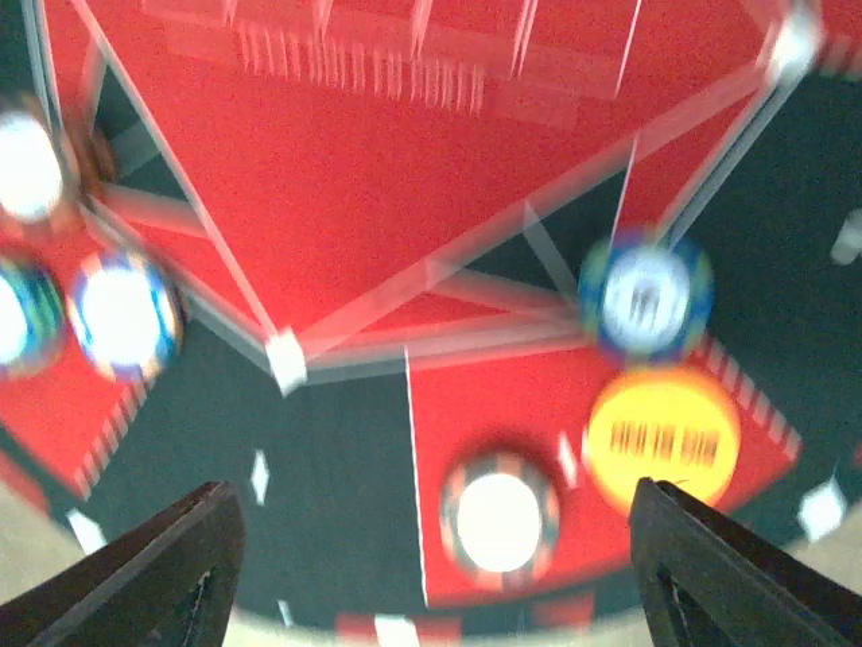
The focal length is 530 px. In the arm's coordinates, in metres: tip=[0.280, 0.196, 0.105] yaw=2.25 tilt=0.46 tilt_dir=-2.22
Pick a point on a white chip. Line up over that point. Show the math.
White chip: at (499, 522)
Where the gripper would land: (467, 424)
Gap right in the picture ≈ 0.011 m
Gap up in the picture ≈ -0.029 m
Picture right, in the arm's axes = (cos(yaw), sin(yaw)) = (cos(2.25), sin(2.25)) = (-0.628, 0.778)
Picture up, in the arm's axes = (-sin(yaw), cos(yaw)) = (-0.778, -0.628)
Move = gap right × picture right + gap up × picture up = 0.011 × (-0.628, 0.778) + (-0.029) × (-0.778, -0.628) = (0.016, 0.027) m
New position = tip + move = (0.280, 0.196) + (0.016, 0.027) = (0.296, 0.223) m
Length of the move = √(0.016² + 0.027²) = 0.031 m
Already lined up (within 0.02 m)? 0.031 ≥ 0.02, so no
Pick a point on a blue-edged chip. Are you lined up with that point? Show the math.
Blue-edged chip: at (124, 303)
Where the gripper would land: (467, 424)
Gap right in the picture ≈ -0.124 m
Gap up in the picture ≈ 0.042 m
Picture right, in the arm's axes = (cos(yaw), sin(yaw)) = (cos(2.25), sin(2.25)) = (-0.628, 0.778)
Picture up, in the arm's axes = (-sin(yaw), cos(yaw)) = (-0.778, -0.628)
Move = gap right × picture right + gap up × picture up = -0.124 × (-0.628, 0.778) + 0.042 × (-0.778, -0.628) = (0.045, -0.123) m
New position = tip + move = (0.280, 0.196) + (0.045, -0.123) = (0.325, 0.073) m
Length of the move = √(0.045² + (-0.123)²) = 0.131 m
Lined up (within 0.02 m)? 0.131 ≥ 0.02, so no
